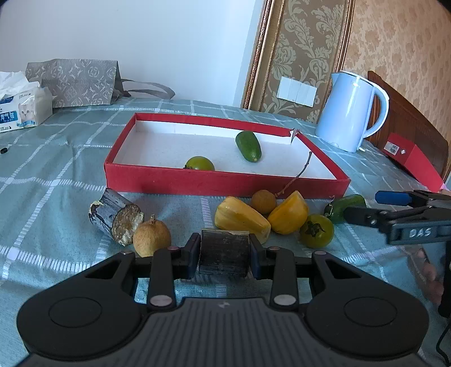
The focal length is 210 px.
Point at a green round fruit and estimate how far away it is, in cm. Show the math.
Position in the image: (198, 162)
Edges: (186, 162), (212, 163)
Size in the image = √((212 − 186)² + (163 − 162)²) = 26 px
Real size ≈ 2.8 cm
Distance from the camera = focal length × real size / size in the image = 210 × 2.8 / 26 = 22.6 cm
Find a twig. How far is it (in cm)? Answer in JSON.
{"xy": [276, 195], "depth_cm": 21.7}
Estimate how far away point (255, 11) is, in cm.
58.0
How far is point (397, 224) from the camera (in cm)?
13.1
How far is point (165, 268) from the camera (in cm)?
8.0
